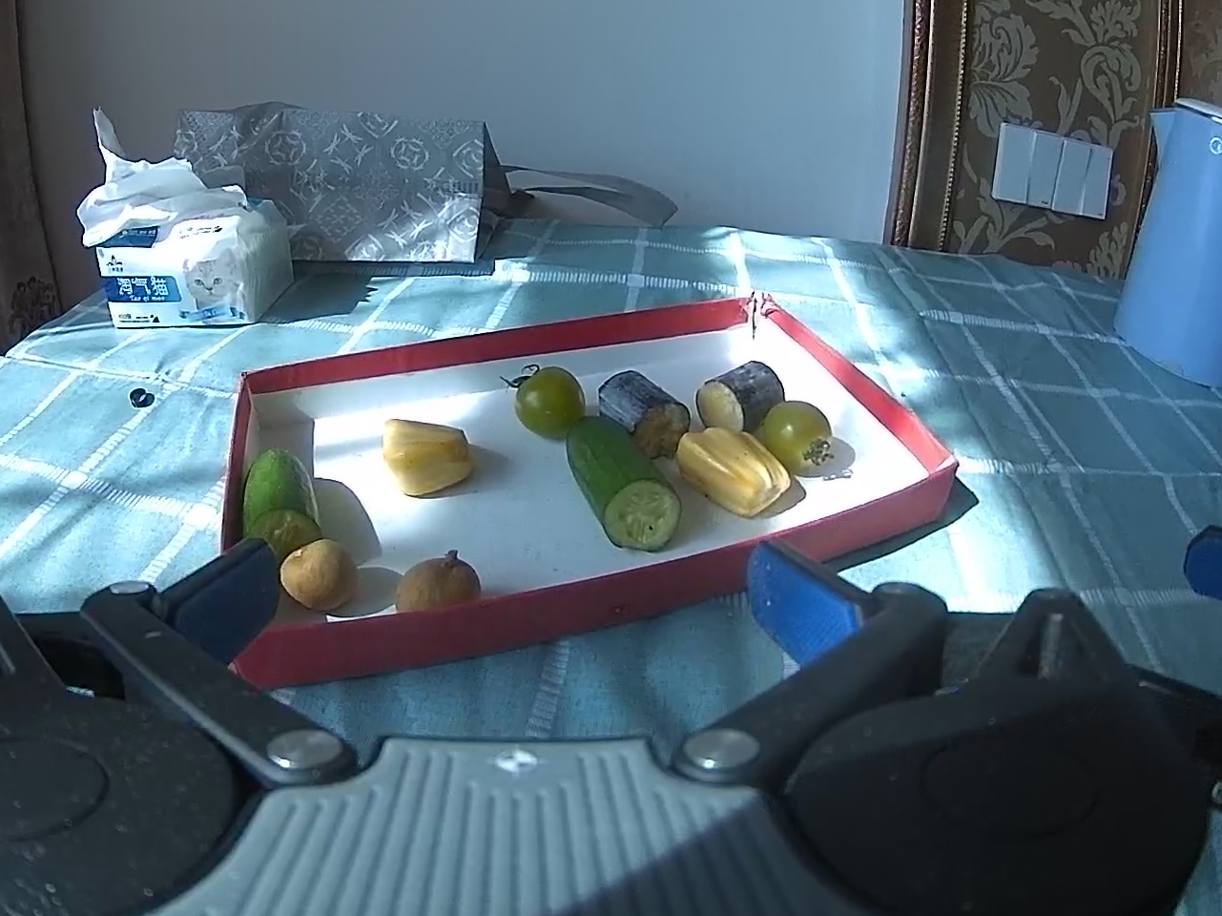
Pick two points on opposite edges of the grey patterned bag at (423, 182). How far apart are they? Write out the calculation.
Real size ≈ 11.7 cm
Edge pixels: (416, 263), (430, 120)
Size in pixels = √((430 − 416)² + (263 − 120)²) = 144 px
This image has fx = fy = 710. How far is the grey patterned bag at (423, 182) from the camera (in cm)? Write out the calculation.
Distance = focal length × real size / size in pixels = 710 × 11.7 / 144 = 57.7 cm
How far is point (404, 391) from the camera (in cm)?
38.5
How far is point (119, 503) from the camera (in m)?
0.317
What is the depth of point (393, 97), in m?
0.835
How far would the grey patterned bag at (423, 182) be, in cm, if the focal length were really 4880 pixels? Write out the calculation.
Distance = focal length × real size / size in pixels = 4880 × 11.7 / 144 = 396.5 cm
